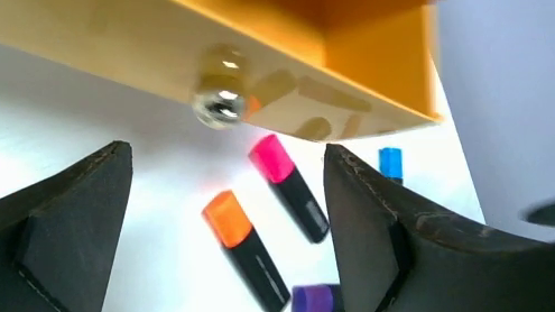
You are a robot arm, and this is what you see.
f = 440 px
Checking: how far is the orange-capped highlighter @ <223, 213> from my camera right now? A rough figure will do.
About 32 centimeters
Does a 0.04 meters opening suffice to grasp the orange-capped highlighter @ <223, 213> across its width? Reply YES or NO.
YES
